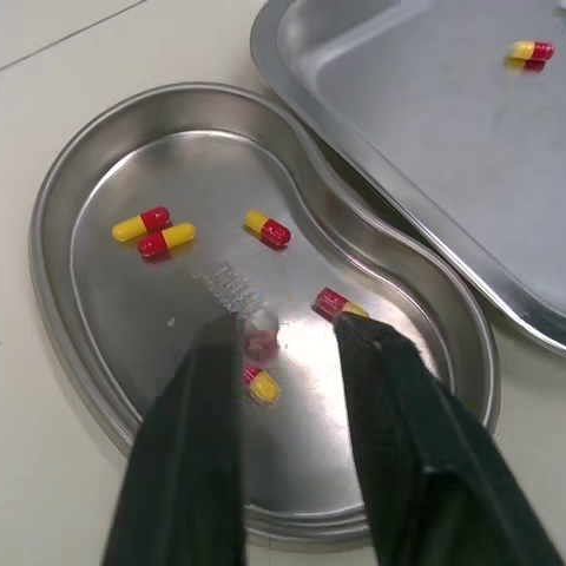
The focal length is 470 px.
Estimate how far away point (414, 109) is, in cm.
21.0
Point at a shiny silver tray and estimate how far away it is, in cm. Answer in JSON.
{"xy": [500, 159], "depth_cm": 19.7}
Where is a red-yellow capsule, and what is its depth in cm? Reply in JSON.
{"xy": [271, 232], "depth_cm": 17.8}
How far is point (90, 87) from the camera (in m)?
0.219
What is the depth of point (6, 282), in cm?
17.5
